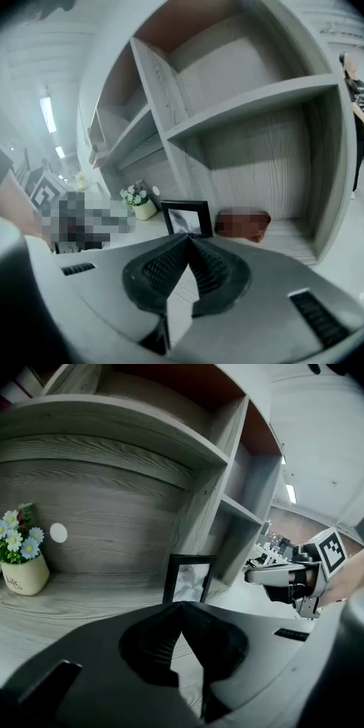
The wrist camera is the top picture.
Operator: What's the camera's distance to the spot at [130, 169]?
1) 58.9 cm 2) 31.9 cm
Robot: 1) 58.9 cm
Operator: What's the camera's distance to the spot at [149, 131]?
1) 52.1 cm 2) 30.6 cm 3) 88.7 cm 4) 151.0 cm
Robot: 2) 30.6 cm
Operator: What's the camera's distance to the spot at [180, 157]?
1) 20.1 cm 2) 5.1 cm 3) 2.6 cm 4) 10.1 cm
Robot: 1) 20.1 cm
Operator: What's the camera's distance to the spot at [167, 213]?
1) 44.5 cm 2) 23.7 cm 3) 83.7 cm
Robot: 2) 23.7 cm
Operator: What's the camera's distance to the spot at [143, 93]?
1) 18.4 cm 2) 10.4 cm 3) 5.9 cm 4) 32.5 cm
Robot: 4) 32.5 cm
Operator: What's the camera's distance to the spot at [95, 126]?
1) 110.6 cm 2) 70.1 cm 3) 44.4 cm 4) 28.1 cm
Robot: 3) 44.4 cm
